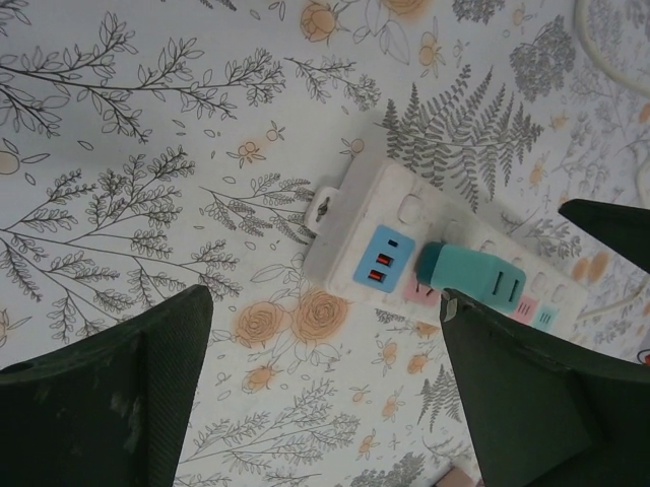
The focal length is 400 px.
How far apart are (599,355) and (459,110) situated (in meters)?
0.21

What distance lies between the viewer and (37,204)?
0.16 meters

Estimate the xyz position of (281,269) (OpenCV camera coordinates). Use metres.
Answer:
(-0.022, 0.014, 0.226)

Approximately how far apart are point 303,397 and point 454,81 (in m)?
0.23

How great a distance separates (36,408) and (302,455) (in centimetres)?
26.2

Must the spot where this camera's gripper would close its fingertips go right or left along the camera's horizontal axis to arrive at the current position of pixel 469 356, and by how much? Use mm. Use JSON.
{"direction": "right", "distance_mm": 43}

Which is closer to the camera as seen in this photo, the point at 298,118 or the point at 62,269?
the point at 62,269

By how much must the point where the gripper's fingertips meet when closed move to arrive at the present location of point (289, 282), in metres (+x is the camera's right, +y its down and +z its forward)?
(-0.019, 0.003, 0.082)

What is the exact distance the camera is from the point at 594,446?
0.06 metres

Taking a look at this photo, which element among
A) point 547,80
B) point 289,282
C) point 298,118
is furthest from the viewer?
point 547,80

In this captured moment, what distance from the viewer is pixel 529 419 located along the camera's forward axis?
82mm

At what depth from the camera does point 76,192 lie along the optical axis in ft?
0.53

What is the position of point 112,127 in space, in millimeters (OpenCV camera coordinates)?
(-85, -48, 161)

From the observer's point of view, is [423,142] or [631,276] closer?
[423,142]

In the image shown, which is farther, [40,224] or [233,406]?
[233,406]

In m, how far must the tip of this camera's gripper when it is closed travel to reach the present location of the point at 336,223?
0.07

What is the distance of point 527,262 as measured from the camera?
300 mm

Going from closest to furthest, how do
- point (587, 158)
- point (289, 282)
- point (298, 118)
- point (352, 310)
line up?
1. point (298, 118)
2. point (289, 282)
3. point (352, 310)
4. point (587, 158)

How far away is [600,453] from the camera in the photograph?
0.06 metres

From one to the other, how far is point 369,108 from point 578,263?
322 millimetres

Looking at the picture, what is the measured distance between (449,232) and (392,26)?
121mm

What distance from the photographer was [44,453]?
6.4 centimetres

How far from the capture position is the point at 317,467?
11.82 inches

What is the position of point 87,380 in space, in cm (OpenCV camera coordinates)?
(-4.3, 2.5, 7.3)

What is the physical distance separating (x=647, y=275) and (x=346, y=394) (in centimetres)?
47.8

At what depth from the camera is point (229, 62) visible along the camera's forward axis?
17.5 cm

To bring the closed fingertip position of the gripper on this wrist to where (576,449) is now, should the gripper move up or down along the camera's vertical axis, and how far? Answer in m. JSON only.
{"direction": "down", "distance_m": 0.016}
